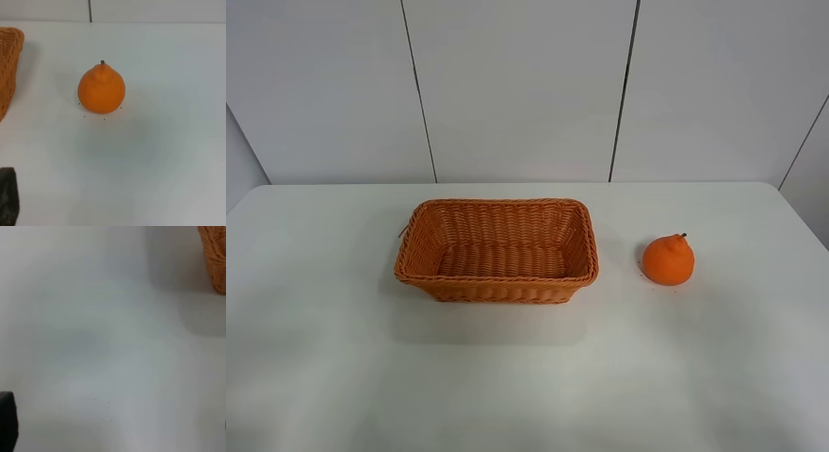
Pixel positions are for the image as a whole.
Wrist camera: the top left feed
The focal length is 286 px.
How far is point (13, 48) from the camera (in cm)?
49.1
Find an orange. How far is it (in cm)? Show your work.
Position in the image: (101, 89)
Endpoints: (84, 73), (118, 107)
Size in pixels = sqrt((118 - 84)^2 + (107 - 73)^2) = 48 px
Actual size ≈ 7.8 cm
Distance = focal length * actual size / size in pixels = 286 * 7.8 / 48 = 46.5 cm
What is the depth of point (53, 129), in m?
0.480
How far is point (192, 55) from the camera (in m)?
0.607
